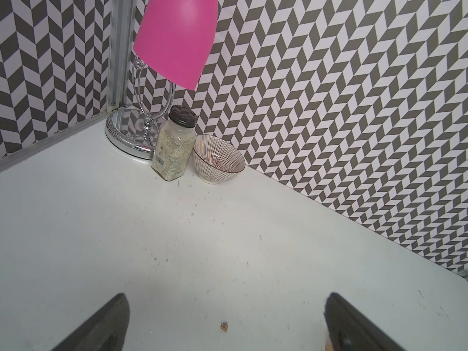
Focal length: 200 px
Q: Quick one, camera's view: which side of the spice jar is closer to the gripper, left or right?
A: right
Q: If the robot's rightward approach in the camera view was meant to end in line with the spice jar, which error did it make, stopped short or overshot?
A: overshot
